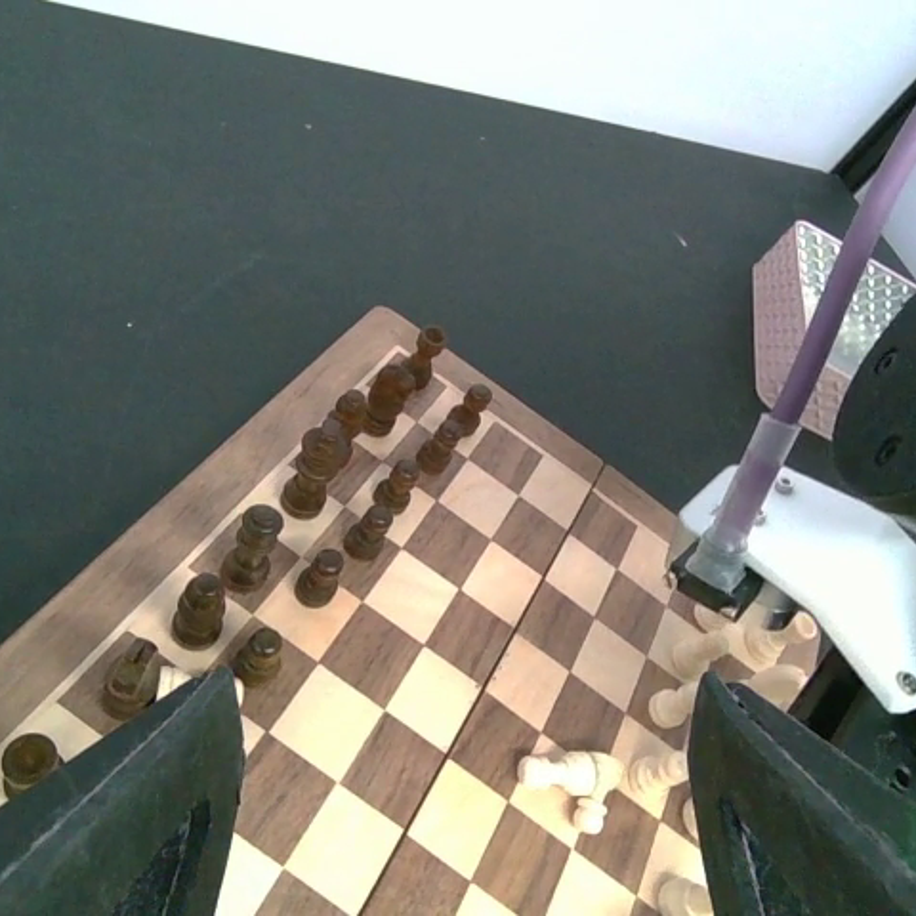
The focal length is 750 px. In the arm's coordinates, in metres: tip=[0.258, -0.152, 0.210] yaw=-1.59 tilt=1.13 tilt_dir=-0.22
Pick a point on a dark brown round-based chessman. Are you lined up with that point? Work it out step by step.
Dark brown round-based chessman: pixel (31, 754)
Spot straight below the gripper: (240, 890)
Gap right in the picture ≈ -0.065 m
Gap up in the picture ≈ 0.025 m
Picture right, in the arm's axes = (cos(yaw), sin(yaw)) = (cos(-1.59), sin(-1.59)) = (-0.019, -1.000)
Picture up, in the arm's axes = (-sin(yaw), cos(yaw)) = (1.000, -0.019)
Move = gap right × picture right + gap up × picture up = -0.065 × (-0.019, -1.000) + 0.025 × (1.000, -0.019) = (0.026, 0.065) m
Goal = tip + move = (0.258, -0.152) + (0.026, 0.065) = (0.284, -0.087) m
Length of the move = √(0.026² + 0.065²) = 0.070 m
Lined up (within 0.02 m)? 0.070 ≥ 0.02, so no
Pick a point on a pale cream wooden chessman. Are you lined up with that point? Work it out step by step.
Pale cream wooden chessman: pixel (586, 773)
Spot straight below the gripper: (240, 890)
Gap right in the picture ≈ 0.116 m
Gap up in the picture ≈ 0.044 m
Picture right, in the arm's axes = (cos(yaw), sin(yaw)) = (cos(-1.59), sin(-1.59)) = (-0.019, -1.000)
Picture up, in the arm's axes = (-sin(yaw), cos(yaw)) = (1.000, -0.019)
Move = gap right × picture right + gap up × picture up = 0.116 × (-0.019, -1.000) + 0.044 × (1.000, -0.019) = (0.042, -0.117) m
Goal = tip + move = (0.258, -0.152) + (0.042, -0.117) = (0.300, -0.269) m
Length of the move = √(0.042² + (-0.117)²) = 0.124 m
Lined up (within 0.02 m)? 0.124 ≥ 0.02, so no
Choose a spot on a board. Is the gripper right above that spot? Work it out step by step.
Board: pixel (506, 630)
Spot straight below the gripper: (240, 890)
Gap right in the picture ≈ 0.090 m
Gap up in the picture ≈ 0.102 m
Picture right, in the arm's axes = (cos(yaw), sin(yaw)) = (cos(-1.59), sin(-1.59)) = (-0.019, -1.000)
Picture up, in the arm's axes = (-sin(yaw), cos(yaw)) = (1.000, -0.019)
Move = gap right × picture right + gap up × picture up = 0.090 × (-0.019, -1.000) + 0.102 × (1.000, -0.019) = (0.100, -0.092) m
Goal = tip + move = (0.258, -0.152) + (0.100, -0.092) = (0.358, -0.244) m
Length of the move = √(0.100² + (-0.092)²) = 0.136 m
Lined up (within 0.02 m)? 0.136 ≥ 0.02, so no
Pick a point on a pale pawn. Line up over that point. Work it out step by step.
Pale pawn: pixel (693, 657)
Spot straight below the gripper: (240, 890)
Gap right in the picture ≈ 0.177 m
Gap up in the picture ≈ 0.101 m
Picture right, in the arm's axes = (cos(yaw), sin(yaw)) = (cos(-1.59), sin(-1.59)) = (-0.019, -1.000)
Picture up, in the arm's axes = (-sin(yaw), cos(yaw)) = (1.000, -0.019)
Move = gap right × picture right + gap up × picture up = 0.177 × (-0.019, -1.000) + 0.101 × (1.000, -0.019) = (0.098, -0.179) m
Goal = tip + move = (0.258, -0.152) + (0.098, -0.179) = (0.356, -0.331) m
Length of the move = √(0.098² + (-0.179)²) = 0.204 m
Lined up to begin with (within 0.02 m)? 0.204 ≥ 0.02, so no
